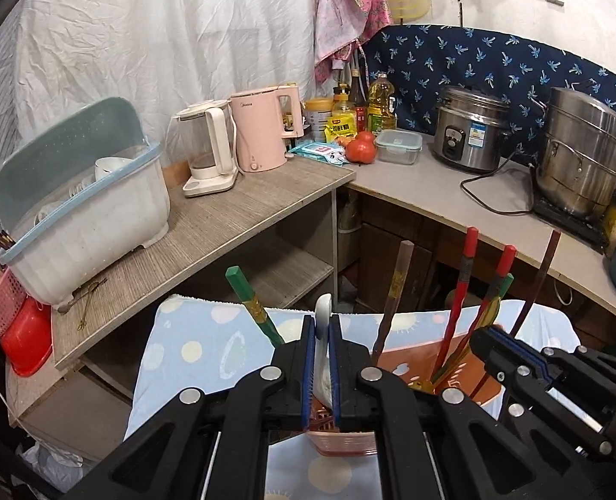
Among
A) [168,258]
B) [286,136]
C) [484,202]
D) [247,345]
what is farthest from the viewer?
[286,136]

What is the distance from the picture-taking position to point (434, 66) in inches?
31.05

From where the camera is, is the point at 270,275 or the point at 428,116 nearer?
the point at 270,275

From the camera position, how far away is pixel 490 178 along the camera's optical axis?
0.68m

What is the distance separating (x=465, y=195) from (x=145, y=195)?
73.8 cm

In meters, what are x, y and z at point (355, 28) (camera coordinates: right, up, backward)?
(0.185, 0.937, -0.808)

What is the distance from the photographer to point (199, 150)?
0.69 meters

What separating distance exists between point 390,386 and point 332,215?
2.324ft

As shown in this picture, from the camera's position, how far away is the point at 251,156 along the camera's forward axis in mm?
685

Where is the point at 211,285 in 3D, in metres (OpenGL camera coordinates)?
(-0.331, -0.120, -0.852)

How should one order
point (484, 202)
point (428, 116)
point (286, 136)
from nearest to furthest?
point (484, 202) → point (286, 136) → point (428, 116)

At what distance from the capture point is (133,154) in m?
0.49

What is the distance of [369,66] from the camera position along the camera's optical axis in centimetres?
100.2

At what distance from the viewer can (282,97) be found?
644mm

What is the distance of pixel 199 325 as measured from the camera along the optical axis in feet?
1.23

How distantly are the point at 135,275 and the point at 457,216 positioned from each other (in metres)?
0.68

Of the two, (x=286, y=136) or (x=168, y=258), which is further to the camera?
(x=286, y=136)

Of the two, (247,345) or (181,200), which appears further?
(181,200)

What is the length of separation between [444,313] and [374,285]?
69.4 cm

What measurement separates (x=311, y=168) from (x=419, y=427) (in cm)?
70.4

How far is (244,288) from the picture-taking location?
133 millimetres

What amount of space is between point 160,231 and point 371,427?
1.799 feet

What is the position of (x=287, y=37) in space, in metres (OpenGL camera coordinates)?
(-0.086, 0.771, -0.725)
